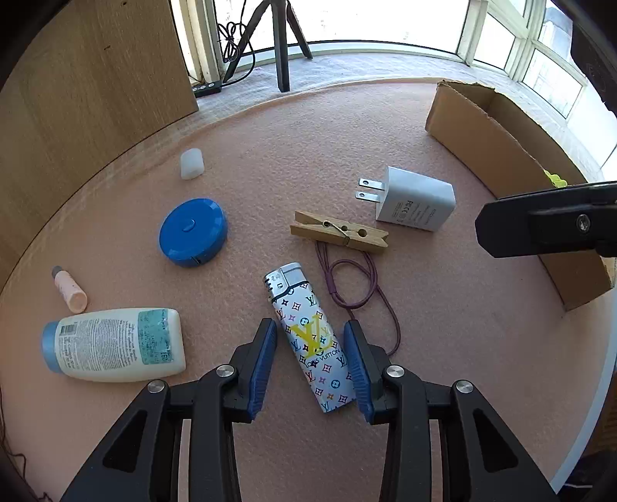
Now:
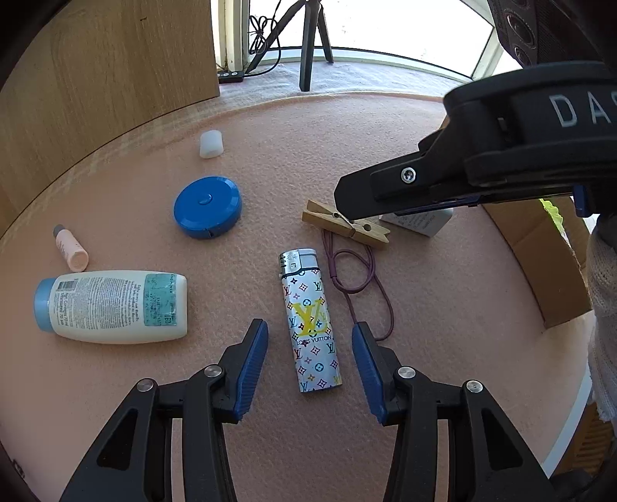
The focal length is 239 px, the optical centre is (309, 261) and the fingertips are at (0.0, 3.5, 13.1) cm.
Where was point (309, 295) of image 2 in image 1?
[305, 313]
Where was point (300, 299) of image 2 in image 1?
[296, 319]
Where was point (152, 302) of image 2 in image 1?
[147, 341]
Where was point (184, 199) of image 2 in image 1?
[169, 228]
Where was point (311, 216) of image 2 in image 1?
[300, 228]
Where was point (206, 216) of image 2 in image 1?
[192, 243]
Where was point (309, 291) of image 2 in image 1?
[303, 308]
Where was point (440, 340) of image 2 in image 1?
[454, 345]
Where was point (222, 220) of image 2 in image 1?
[207, 245]
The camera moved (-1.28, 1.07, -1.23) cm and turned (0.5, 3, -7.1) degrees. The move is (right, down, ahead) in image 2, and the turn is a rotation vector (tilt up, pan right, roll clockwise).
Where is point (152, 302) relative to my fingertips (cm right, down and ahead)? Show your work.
In image 1: (147, 341)
Lens distortion: too large to triangulate
Depth ~ 11.5 cm
Right of the camera ~ -9.1 cm
Down from the camera ~ 2.4 cm
From the fingertips = (right, down, depth) - fingertips = (-9.1, 2.4, 11.5) - (0.0, 3.5, 13.1) = (-9.1, -1.1, -1.6) cm
Between the fingers? no
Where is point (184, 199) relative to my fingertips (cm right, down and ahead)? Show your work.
In image 1: (169, 228)
Lens distortion: too large to triangulate
Depth ~ 15.9 cm
Right of the camera ~ -9.5 cm
Down from the camera ~ -4.7 cm
From the fingertips = (right, down, depth) - fingertips = (-9.5, -4.7, 15.9) - (0.0, 3.5, 13.1) = (-9.5, -8.2, 2.8) cm
Between the fingers? no
